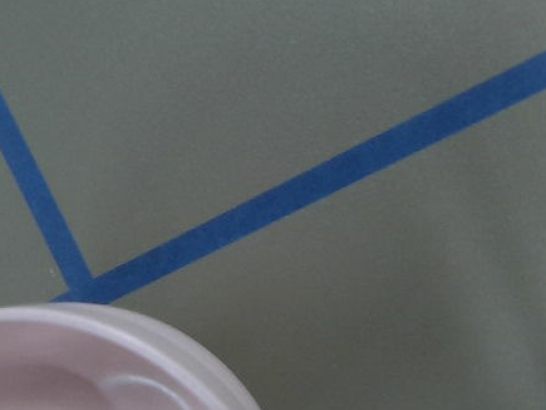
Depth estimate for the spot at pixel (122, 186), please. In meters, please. 0.195 meters.
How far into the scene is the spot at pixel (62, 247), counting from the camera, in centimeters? 20.0 centimeters.
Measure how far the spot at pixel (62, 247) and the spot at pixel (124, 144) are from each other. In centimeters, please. 4.3 centimeters.
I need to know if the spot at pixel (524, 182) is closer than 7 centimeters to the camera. Nope.
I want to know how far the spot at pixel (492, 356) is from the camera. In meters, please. 0.183 meters.
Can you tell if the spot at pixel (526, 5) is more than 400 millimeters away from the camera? Nope.
